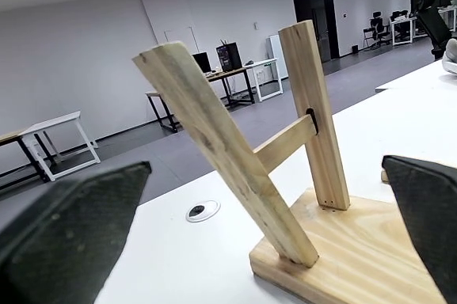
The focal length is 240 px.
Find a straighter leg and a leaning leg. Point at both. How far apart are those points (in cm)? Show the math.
Straighter leg: pixel (317, 112), depth: about 23.4 cm
Leaning leg: pixel (224, 150), depth: about 16.4 cm
Offset across the image: about 9.3 cm
Depth offset = 23.4 - 16.4 = 7.0 cm
Straight-line distance = sqrt(offset across the image^2 + depth offset^2) = sqrt(9.3^2 + 7.0^2) = 11.6 cm
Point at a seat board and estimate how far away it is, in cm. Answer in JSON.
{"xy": [367, 278], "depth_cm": 19.6}
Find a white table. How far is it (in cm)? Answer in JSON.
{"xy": [169, 278], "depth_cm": 27.9}
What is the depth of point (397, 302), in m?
0.17
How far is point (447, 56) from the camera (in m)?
0.73
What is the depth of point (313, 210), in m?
0.29
